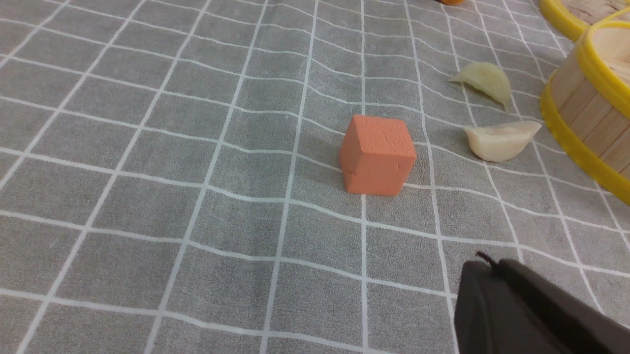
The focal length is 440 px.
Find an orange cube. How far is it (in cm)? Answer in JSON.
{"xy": [378, 154], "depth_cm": 25.1}
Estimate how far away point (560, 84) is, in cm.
39.1
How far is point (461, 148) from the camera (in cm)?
33.2
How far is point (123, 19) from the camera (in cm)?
34.4
